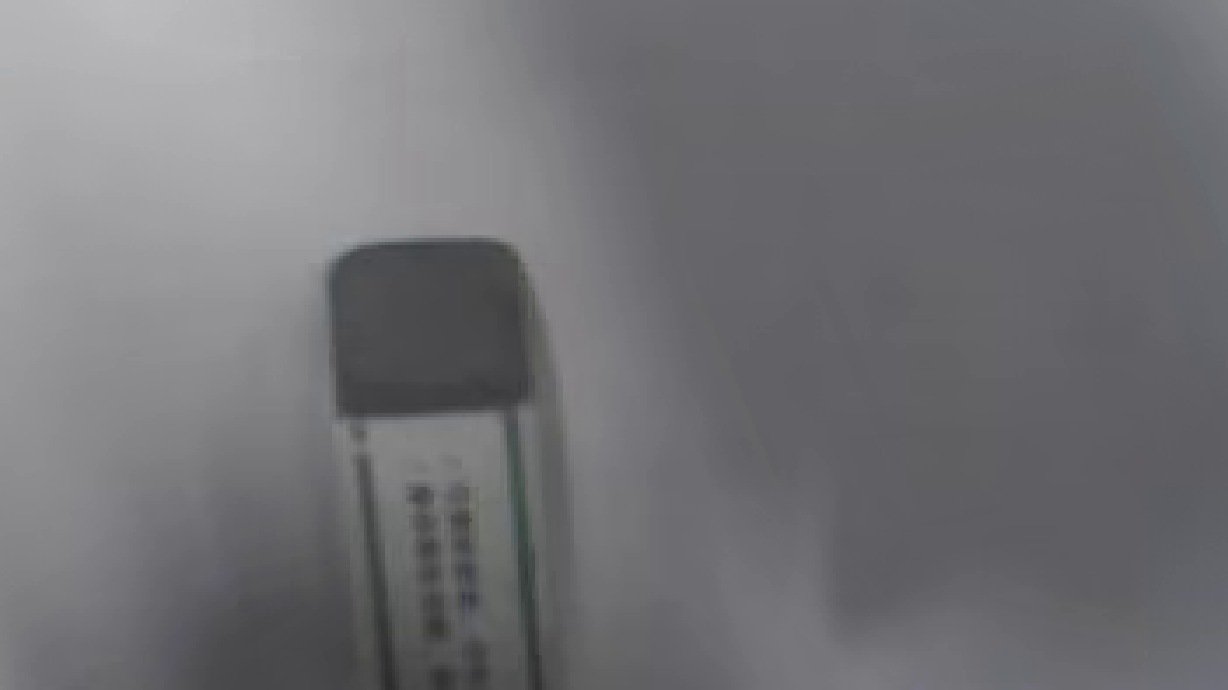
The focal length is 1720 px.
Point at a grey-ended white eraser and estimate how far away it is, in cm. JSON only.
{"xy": [435, 323], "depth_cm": 13.6}
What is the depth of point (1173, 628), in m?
0.152
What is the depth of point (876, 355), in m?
0.143
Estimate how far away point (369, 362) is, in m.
0.134
